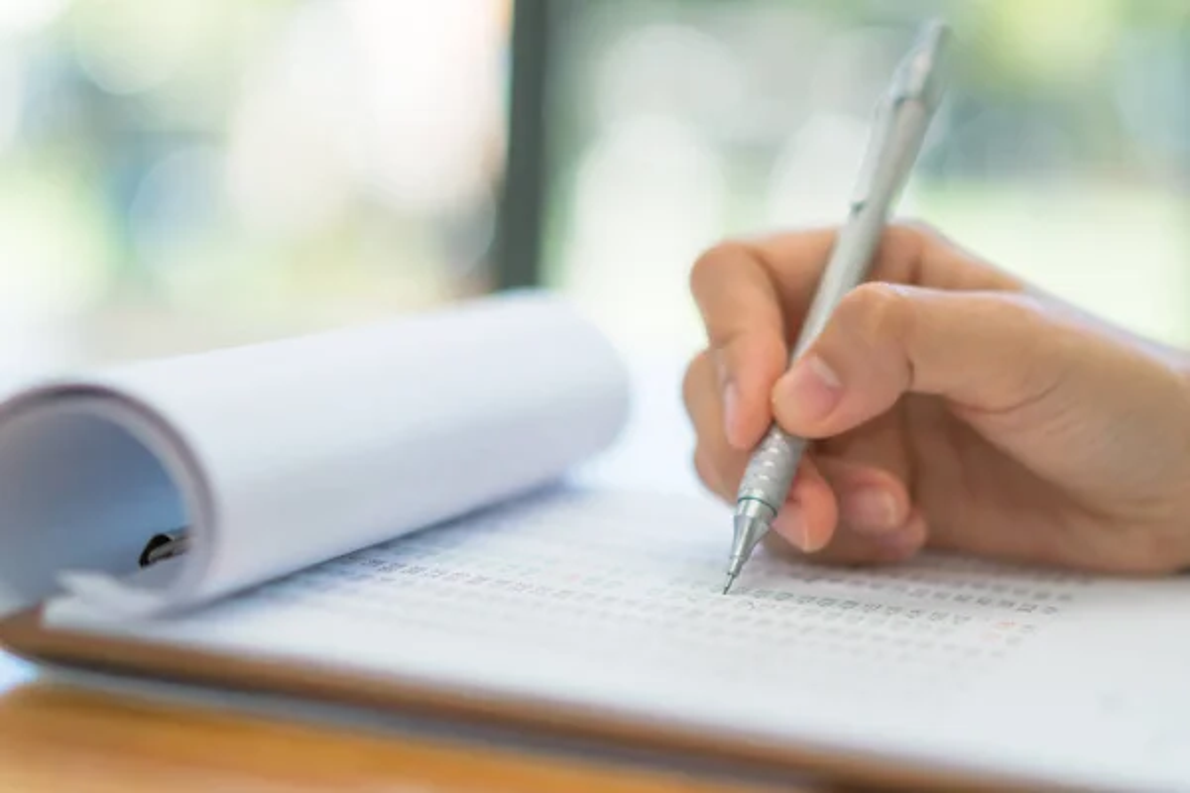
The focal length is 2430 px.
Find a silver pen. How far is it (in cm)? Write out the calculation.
Location: (843, 272)
Edge pixels: (724, 593), (939, 22)
Apparent size = sqrt((939 - 724)^2 + (593 - 22)^2) = 610 px
True size: about 13.2 cm
Distance = focal length * true size / apparent size = 2430 * 13.2 / 610 = 52.6 cm
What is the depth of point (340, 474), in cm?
44.7
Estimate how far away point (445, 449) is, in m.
0.481
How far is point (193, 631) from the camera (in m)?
0.415
